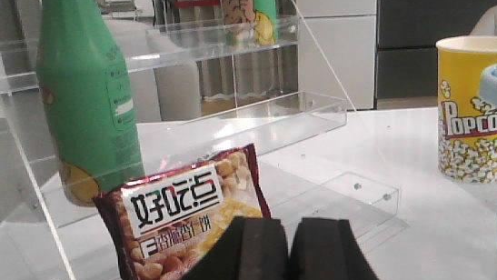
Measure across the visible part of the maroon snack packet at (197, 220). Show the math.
True size ≈ 13.6 cm
Edges: (116, 249), (263, 197)
Size in the image = √((263 − 116)² + (249 − 197)²) = 156 px
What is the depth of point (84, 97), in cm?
33.8
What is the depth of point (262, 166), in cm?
69.1
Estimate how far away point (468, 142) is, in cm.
58.0
